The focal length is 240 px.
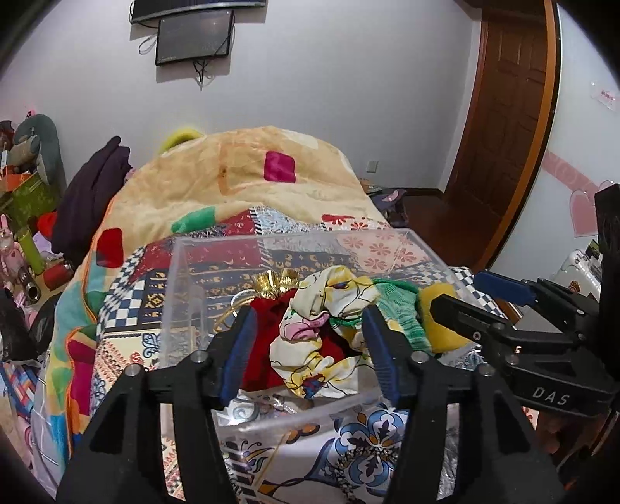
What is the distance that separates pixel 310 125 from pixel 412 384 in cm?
151.1

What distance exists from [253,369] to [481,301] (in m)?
0.334

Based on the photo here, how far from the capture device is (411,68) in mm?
1209

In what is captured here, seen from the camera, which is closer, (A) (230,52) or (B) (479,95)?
(A) (230,52)

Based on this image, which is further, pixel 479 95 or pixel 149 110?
pixel 479 95

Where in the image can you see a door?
(500, 116)

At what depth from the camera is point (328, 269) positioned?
6.01 inches

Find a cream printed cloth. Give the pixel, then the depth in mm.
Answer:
(322, 341), 146 mm

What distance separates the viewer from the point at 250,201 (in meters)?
0.485

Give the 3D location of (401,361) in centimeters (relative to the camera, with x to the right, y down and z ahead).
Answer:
(3.3, 4.0, 7.5)

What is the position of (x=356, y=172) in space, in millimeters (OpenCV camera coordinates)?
(340, -574, 1670)

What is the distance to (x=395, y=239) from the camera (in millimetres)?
269

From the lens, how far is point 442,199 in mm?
2039

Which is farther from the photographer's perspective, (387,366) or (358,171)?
(358,171)

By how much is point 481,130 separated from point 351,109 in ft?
3.835

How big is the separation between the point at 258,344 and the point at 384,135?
5.737 ft

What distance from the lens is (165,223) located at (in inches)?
17.13

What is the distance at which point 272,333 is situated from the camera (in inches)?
6.14

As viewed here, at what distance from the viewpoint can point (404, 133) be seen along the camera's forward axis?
1.570 m

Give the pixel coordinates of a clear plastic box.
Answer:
(182, 279)
